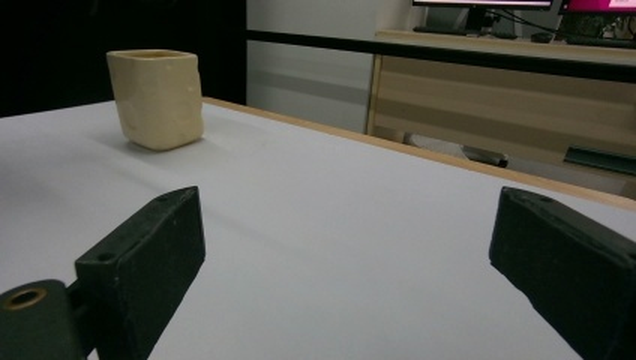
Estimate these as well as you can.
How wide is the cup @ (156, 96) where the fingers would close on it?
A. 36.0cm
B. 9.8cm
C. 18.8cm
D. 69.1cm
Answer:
B
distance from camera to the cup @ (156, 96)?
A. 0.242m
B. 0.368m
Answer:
B
